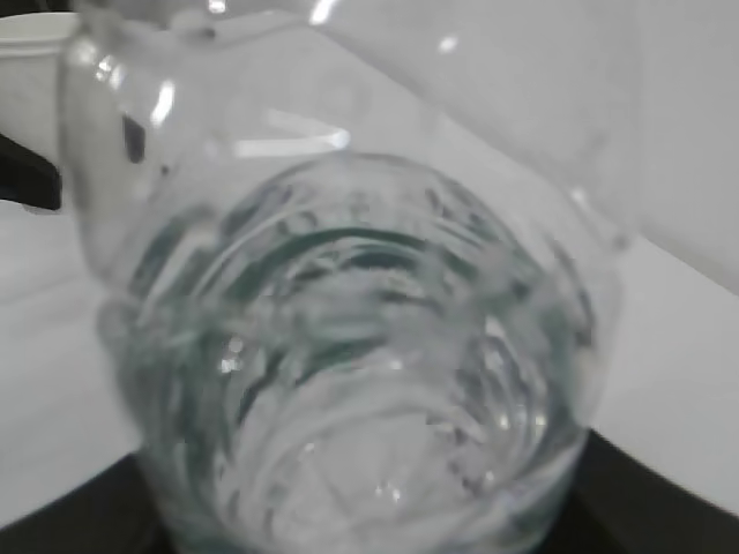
The real-world distance between the point at (604, 40) and the point at (633, 331) is approximately 21.8 centimetres.
The camera is separated from the point at (633, 331) by 40.9 centimetres.
From the lens, the point at (2, 389) is about 35.5 centimetres away.
Looking at the point at (591, 522) and the point at (701, 458), what sits nearer the lens is the point at (591, 522).
Relative to the camera, the point at (639, 43) sits at a depth of 40.7 centimetres.
In this image, the depth of the point at (604, 40) is roughly 43.0 centimetres.
Going straight from the point at (591, 522) to the point at (640, 85) covers 42.5 centimetres.
